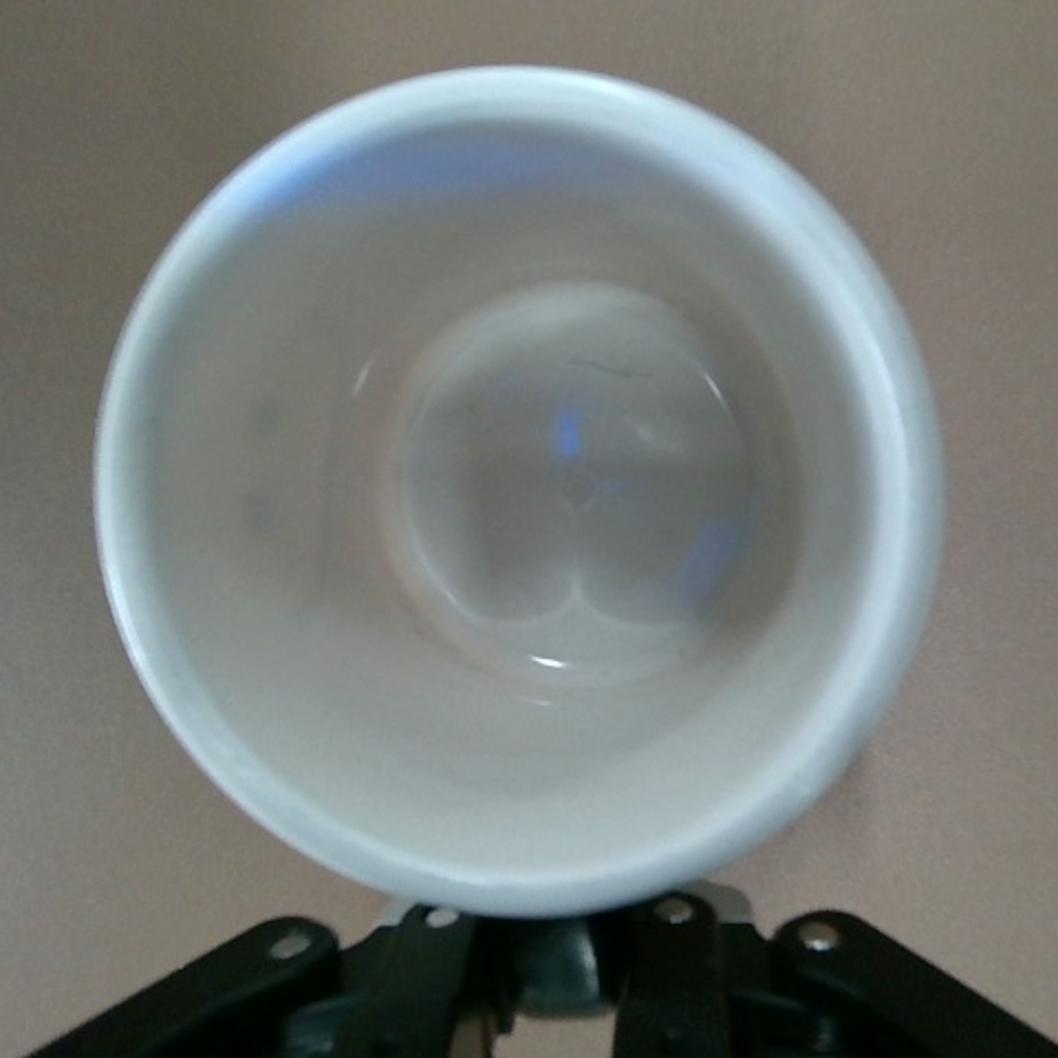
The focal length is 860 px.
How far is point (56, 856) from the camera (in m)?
0.192
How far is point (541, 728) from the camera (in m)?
0.149
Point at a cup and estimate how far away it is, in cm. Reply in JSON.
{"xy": [516, 479], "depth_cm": 17.6}
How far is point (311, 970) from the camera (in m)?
0.105
